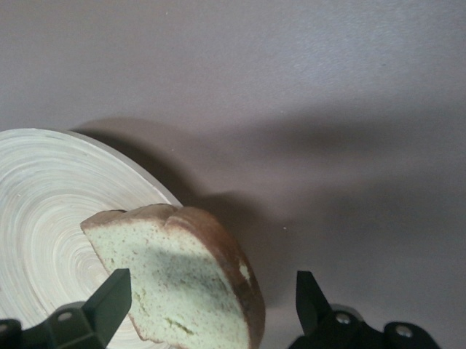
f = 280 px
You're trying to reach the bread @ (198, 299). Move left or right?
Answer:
The bread @ (198, 299)? left.
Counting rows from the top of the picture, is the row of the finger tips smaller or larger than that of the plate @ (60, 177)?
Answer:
The row number is larger for the finger tips.
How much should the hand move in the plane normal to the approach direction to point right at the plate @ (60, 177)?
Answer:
You'd move 13.3 centimeters to the left and 5.0 centimeters up.
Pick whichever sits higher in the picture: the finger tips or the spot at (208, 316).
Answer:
The finger tips are higher in the picture.
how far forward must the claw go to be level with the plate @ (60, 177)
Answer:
Around 7.5 centimeters to go.
